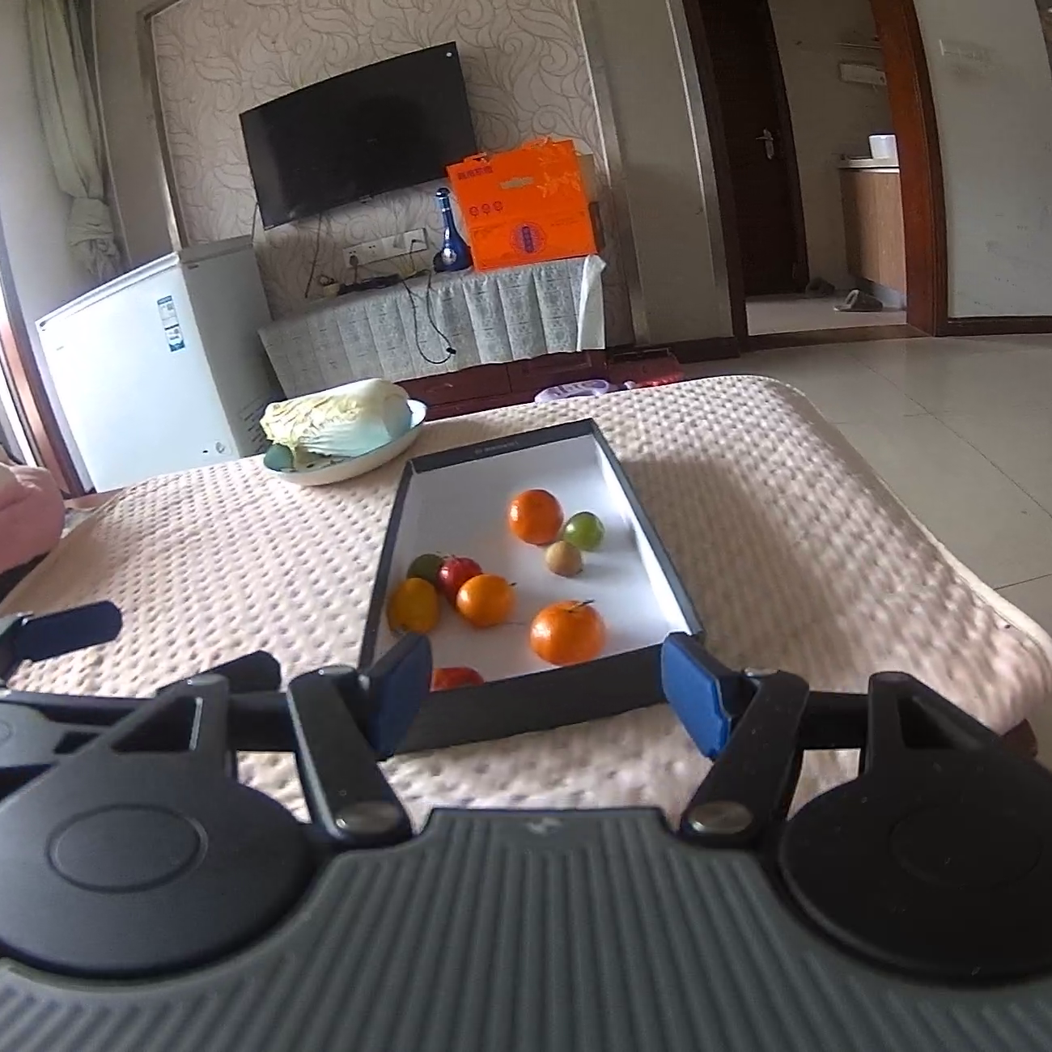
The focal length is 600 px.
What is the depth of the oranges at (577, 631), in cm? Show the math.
Real size ≈ 4.1 cm
Edge pixels: (529, 638), (605, 628)
Apparent size = √((605 − 529)² + (638 − 628)²) = 77 px
Distance from the camera = focal length × real size / apparent size = 600 × 4.1 / 77 = 31.9 cm
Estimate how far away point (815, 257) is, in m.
3.198
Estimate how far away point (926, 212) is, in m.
1.987
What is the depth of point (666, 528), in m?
0.436
